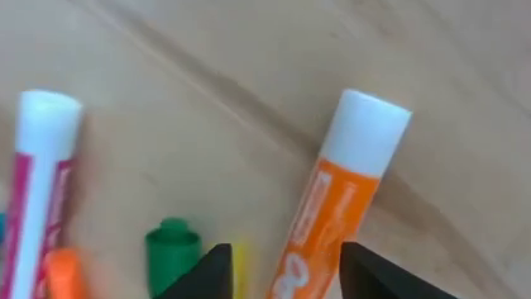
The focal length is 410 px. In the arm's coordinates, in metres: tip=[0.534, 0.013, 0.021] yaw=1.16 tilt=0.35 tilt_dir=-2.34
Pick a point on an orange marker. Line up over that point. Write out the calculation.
Orange marker: pixel (306, 271)
Going straight down, the gripper lands at: (301, 255)
Gap right in the picture ≈ 0.001 m
Gap up in the picture ≈ -0.005 m
Picture right, in the arm's axes = (cos(yaw), sin(yaw)) = (cos(1.16), sin(1.16)) = (0.399, 0.917)
Picture up, in the arm's axes = (-sin(yaw), cos(yaw)) = (-0.917, 0.399)
Move = gap right × picture right + gap up × picture up = 0.001 × (0.399, 0.917) + (-0.005) × (-0.917, 0.399) = (0.005, -0.001) m
Goal = tip + move = (0.534, 0.013) + (0.005, -0.001) = (0.539, 0.012) m
Distance to move = √(0.005² + (-0.001)²) = 0.005 m
Lined up already (within 0.02 m)? 0.005 < 0.02, so yes
